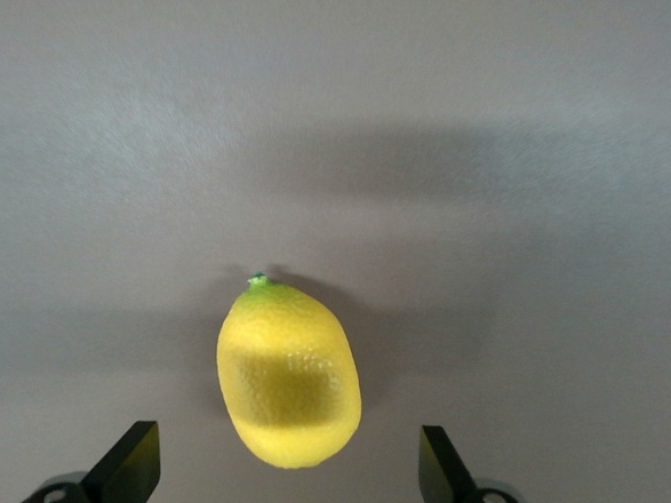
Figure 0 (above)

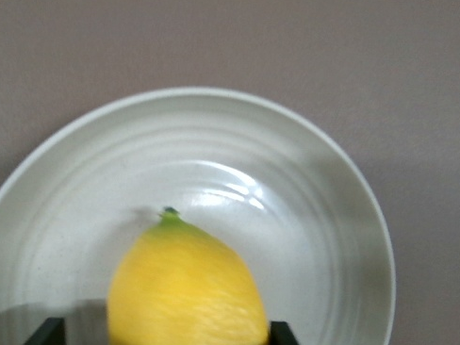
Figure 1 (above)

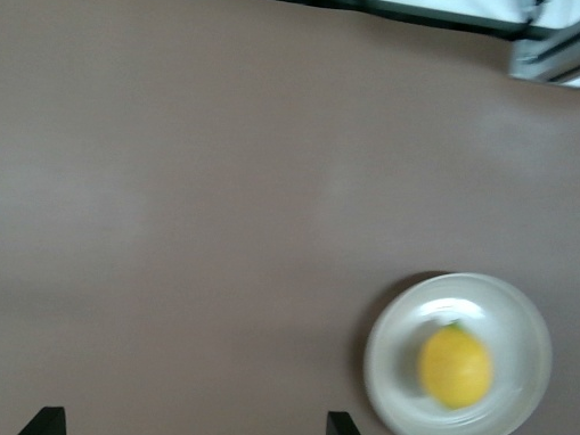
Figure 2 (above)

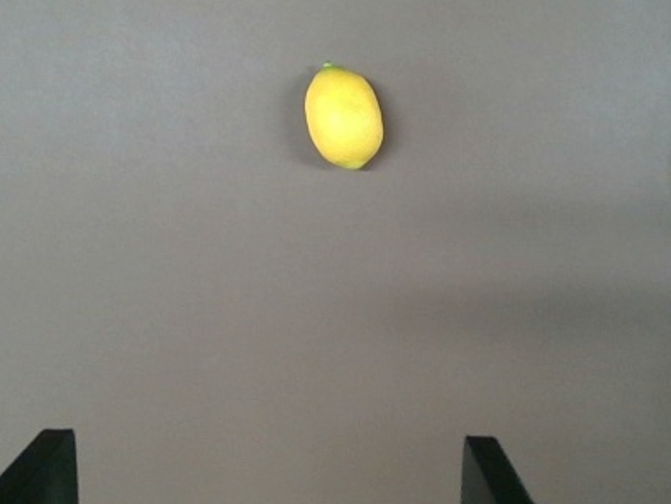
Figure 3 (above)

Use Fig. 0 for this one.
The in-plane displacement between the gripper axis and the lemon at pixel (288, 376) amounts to 2mm to the left and 20mm up.
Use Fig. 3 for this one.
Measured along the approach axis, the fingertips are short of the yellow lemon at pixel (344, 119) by 384mm.
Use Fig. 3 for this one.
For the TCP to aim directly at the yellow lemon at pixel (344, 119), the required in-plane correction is 36mm to the right and 110mm up.
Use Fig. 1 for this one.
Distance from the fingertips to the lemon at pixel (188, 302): 52mm.
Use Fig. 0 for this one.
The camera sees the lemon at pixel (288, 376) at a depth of 184mm.
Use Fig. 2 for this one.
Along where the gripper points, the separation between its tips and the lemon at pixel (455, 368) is 266mm.
